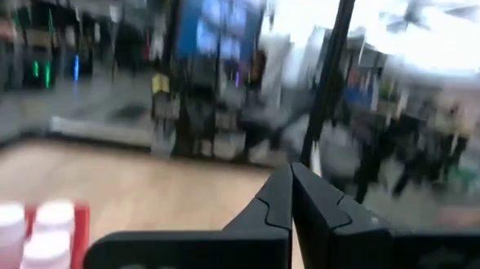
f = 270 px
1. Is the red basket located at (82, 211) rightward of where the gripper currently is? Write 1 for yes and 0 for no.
0
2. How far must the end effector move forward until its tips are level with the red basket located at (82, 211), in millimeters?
186 mm
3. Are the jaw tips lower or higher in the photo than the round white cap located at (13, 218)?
higher
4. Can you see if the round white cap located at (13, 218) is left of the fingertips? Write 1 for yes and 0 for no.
1
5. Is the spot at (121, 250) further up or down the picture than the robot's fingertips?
down
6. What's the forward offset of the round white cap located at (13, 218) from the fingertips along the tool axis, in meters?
0.131 m
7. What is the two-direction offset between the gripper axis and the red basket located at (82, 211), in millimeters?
left by 247 mm; down by 168 mm
